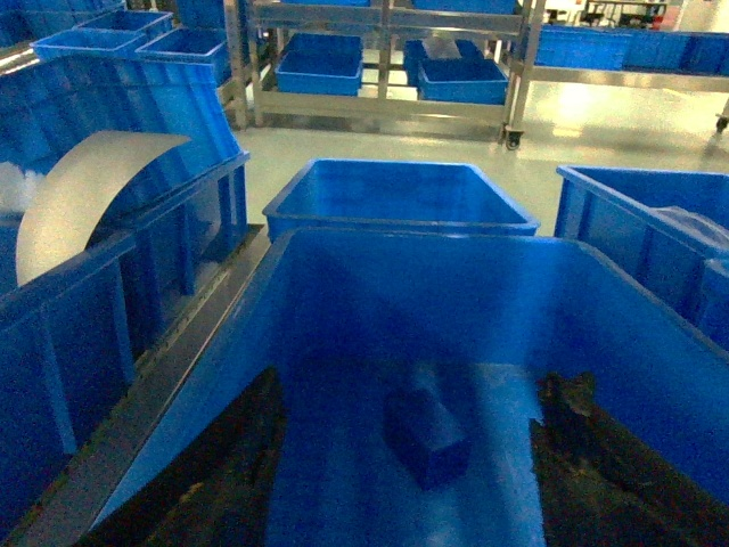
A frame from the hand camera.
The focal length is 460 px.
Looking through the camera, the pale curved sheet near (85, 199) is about 410 mm away.
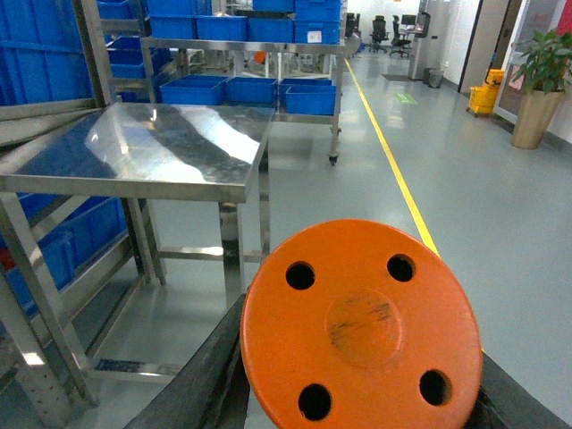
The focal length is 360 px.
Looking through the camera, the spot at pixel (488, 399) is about 71 mm away.
